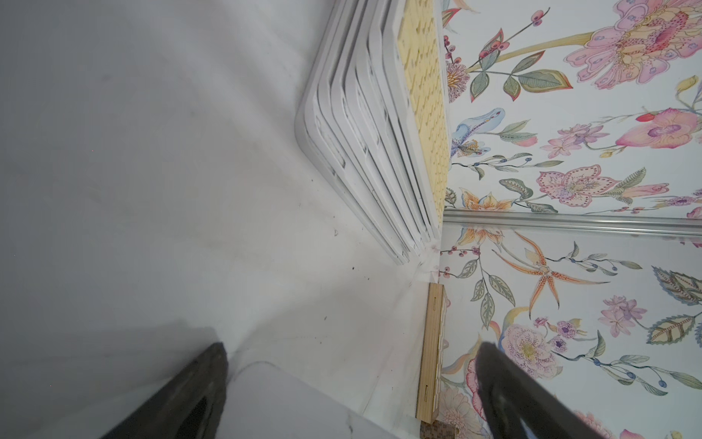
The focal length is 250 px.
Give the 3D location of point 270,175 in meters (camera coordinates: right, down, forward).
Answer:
(-0.036, -0.019, 0.116)

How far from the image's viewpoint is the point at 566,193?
626 millimetres

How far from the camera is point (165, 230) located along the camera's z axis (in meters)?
0.08

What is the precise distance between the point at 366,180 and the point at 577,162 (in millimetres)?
596

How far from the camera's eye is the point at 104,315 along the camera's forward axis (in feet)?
0.22

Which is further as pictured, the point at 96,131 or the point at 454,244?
the point at 454,244

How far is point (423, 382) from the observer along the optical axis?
497 millimetres

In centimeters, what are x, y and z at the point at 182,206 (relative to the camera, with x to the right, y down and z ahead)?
(-5.4, -0.4, 8.2)

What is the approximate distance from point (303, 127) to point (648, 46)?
49.6cm

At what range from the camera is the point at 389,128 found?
15.8 centimetres

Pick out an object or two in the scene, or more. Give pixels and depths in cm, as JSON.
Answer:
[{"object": "brown-and-cream chessboard", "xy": [431, 347], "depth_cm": 51.6}]

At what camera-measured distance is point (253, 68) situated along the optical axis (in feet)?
0.34

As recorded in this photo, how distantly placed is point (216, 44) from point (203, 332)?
95 millimetres

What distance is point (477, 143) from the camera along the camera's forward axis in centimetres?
55.9

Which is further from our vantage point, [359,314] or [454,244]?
[454,244]

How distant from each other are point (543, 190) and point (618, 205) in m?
0.17

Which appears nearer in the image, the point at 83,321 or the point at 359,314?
the point at 83,321

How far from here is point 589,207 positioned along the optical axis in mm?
648
